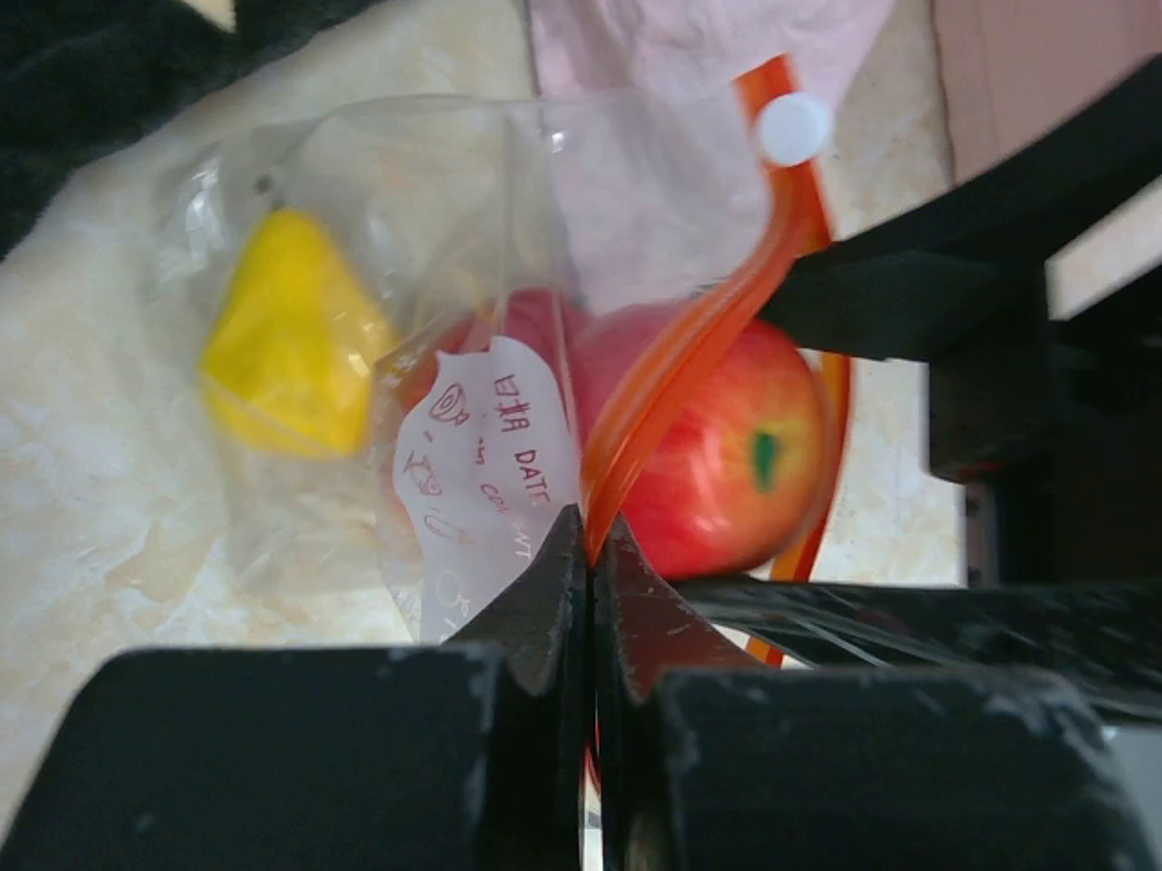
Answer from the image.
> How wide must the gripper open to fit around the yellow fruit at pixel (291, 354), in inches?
2.4 in
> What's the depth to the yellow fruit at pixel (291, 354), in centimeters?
27.3 cm
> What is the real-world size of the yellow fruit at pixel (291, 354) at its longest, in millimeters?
91 mm
